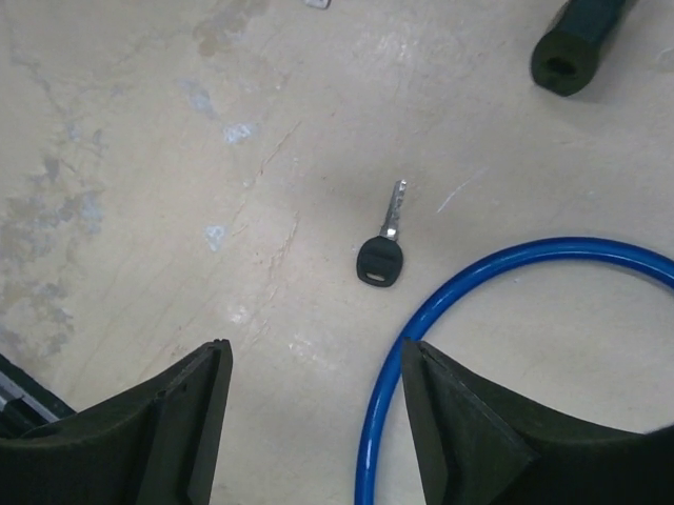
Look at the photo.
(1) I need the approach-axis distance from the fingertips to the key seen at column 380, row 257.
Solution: About 11.4 cm.
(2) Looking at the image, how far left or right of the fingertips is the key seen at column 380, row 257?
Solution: It's 3.8 cm right.
